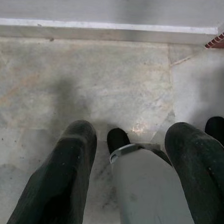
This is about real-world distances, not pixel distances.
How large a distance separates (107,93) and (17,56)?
0.317 meters

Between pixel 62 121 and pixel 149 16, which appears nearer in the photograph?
pixel 149 16

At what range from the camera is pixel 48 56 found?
2.177ft

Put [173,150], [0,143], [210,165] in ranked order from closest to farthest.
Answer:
[210,165] → [173,150] → [0,143]

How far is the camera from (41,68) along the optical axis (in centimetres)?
66.3

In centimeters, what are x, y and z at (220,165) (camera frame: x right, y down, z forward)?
(3.5, 1.7, 6.2)

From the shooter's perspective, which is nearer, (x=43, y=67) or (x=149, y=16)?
(x=149, y=16)

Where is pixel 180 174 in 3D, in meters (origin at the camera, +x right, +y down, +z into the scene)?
(0.030, 0.028, 0.088)

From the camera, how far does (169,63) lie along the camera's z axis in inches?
26.08

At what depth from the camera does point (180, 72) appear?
2.172 feet

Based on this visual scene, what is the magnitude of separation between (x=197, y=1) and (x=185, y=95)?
0.295 meters

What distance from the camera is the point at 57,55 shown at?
0.663 metres

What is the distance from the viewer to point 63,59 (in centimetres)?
66.3

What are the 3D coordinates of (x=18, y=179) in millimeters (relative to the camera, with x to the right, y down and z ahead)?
(-299, 216, 648)

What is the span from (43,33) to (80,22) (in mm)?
139

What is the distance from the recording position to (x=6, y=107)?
0.656 metres

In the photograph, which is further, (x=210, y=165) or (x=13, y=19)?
(x=13, y=19)

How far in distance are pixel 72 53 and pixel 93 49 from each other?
6.9cm

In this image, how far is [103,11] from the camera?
0.497 m

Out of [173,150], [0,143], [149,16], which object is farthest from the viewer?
[0,143]

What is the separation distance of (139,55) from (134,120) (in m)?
0.214

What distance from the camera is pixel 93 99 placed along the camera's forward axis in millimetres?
660

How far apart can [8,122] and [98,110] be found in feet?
0.963
